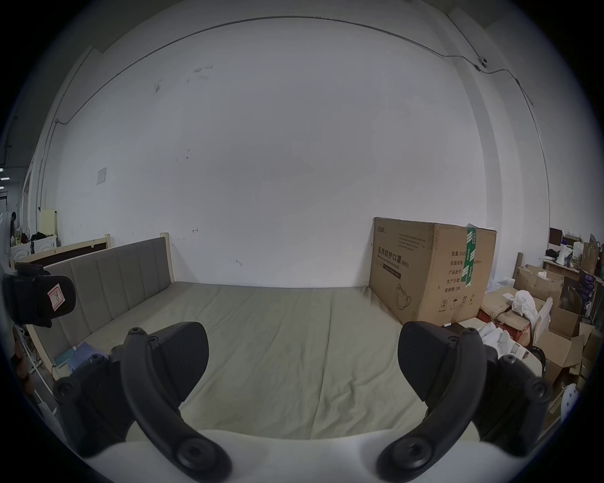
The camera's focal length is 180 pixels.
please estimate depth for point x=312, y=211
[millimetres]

Estimated at 1141 millimetres.

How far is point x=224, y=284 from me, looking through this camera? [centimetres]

The camera is 117.3 centimetres from point x=224, y=284.

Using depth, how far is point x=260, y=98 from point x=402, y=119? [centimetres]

It comes to 107.0 centimetres.

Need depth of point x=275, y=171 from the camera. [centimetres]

Approximately 109.2 centimetres.

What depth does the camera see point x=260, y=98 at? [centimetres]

Approximately 99.6 centimetres.

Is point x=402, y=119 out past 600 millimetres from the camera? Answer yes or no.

Yes.

